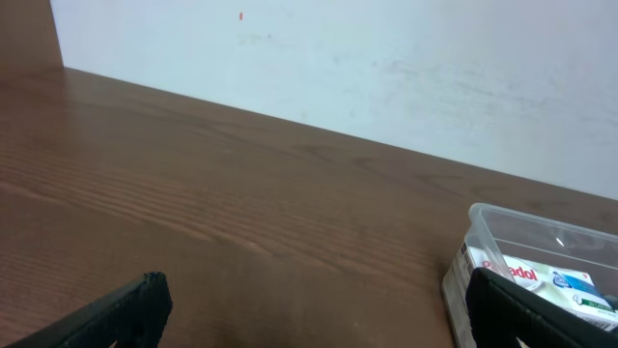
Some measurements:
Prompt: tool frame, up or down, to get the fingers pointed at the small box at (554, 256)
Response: down

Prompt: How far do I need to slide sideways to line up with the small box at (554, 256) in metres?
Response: right 0.238 m

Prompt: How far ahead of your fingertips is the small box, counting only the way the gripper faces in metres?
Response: 0.167 m

